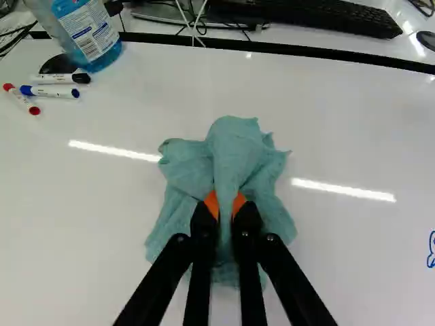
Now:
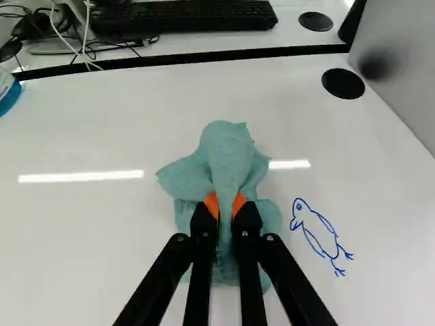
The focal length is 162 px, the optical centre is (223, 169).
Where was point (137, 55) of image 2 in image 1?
[247, 38]
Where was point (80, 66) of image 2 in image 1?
[185, 38]
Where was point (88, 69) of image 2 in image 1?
[192, 43]
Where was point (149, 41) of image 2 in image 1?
[261, 27]
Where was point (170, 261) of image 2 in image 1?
on the gripper
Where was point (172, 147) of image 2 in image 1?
[286, 139]
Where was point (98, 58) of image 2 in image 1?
[206, 35]
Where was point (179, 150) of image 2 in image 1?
[293, 144]
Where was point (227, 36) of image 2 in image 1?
[341, 36]
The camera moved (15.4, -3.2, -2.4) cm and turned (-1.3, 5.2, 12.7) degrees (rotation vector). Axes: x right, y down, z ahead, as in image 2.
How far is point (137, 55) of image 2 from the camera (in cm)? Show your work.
Same point in image 1: (247, 38)
Lens distortion: small
With the camera's turn undone = (247, 38) rotated by (1.3, -5.2, -12.7) degrees = (202, 31)
Shift in x = 202 − 137 = 65 px
Pixels from centre = 202 − 223 = -21 px
Depth = (focal length × move right − pixels from centre × move ahead) / shift = (162 × 15.4 − (-21) × (-2.4)) / 65 = (2494.8 − 50.4) / 65 = 2444.4 / 65 = 37.6 cm
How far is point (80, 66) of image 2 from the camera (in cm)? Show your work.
Same point in image 1: (185, 38)
Lens distortion: too large to triangulate
Estimated depth ≈ 37.3 cm
